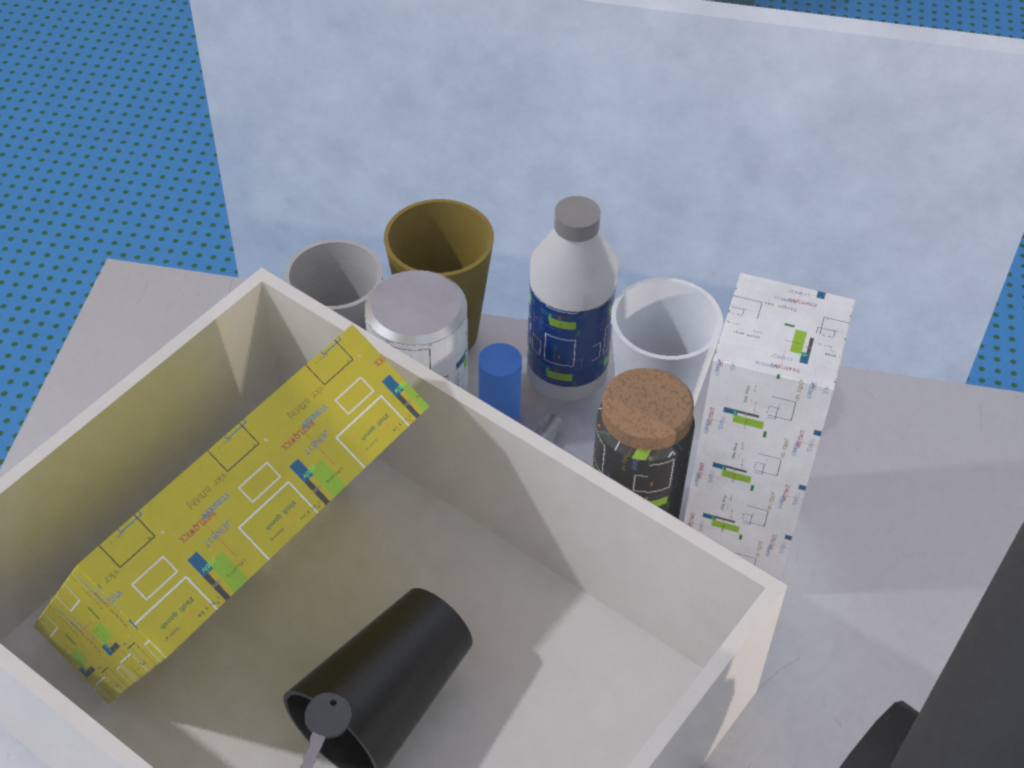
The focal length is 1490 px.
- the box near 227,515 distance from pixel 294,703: 137 mm.
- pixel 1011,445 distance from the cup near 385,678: 485 mm.
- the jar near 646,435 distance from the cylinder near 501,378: 160 mm.
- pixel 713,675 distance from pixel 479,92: 661 mm.
